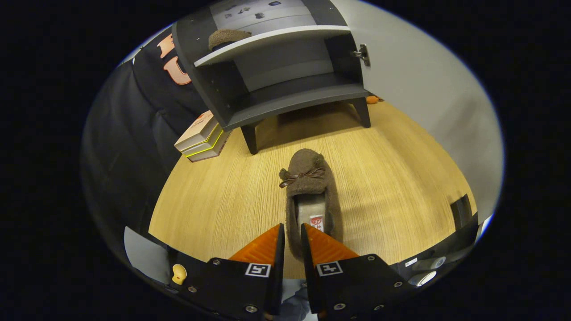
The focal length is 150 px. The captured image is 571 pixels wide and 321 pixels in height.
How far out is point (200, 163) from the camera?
448 millimetres

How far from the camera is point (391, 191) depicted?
0.652ft

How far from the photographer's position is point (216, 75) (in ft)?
0.822

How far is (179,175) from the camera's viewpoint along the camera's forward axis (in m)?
0.448

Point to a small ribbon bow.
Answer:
[309,173]

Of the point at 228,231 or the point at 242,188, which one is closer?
the point at 228,231

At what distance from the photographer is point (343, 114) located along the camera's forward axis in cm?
38.2

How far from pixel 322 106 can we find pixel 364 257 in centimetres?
48.5

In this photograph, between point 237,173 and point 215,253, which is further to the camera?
point 237,173

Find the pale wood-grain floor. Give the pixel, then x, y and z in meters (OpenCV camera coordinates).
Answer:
(393, 187), at (0.176, 0.042, 0.201)

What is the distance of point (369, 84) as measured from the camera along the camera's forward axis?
208 millimetres

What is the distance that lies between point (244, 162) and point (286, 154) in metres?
0.112

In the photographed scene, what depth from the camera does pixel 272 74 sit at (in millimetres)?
406

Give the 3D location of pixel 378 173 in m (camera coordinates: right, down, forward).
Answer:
(0.161, 0.014, 0.231)

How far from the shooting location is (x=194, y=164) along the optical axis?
0.459 m

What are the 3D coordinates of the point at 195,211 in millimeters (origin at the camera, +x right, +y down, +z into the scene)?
(-236, 130, 295)

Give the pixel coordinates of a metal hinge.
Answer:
[362, 54]

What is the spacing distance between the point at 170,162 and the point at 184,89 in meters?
0.542

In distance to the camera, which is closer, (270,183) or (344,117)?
(270,183)

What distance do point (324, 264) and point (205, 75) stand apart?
1.225 ft
